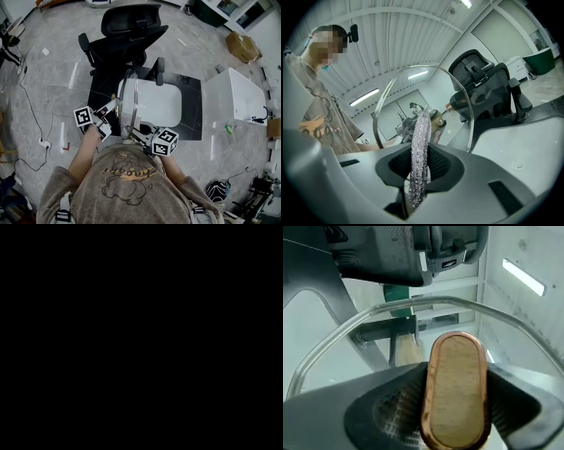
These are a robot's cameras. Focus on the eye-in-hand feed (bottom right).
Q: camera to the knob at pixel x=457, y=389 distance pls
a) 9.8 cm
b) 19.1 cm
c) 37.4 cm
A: a) 9.8 cm
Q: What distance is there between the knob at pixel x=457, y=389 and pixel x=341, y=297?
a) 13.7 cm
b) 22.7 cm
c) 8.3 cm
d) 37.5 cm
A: d) 37.5 cm
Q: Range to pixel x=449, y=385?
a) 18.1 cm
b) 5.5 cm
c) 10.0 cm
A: c) 10.0 cm
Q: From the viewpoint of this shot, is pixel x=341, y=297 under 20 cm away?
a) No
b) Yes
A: a) No
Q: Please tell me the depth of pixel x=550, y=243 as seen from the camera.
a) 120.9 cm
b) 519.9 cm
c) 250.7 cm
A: a) 120.9 cm
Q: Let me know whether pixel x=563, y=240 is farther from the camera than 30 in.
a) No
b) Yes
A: b) Yes
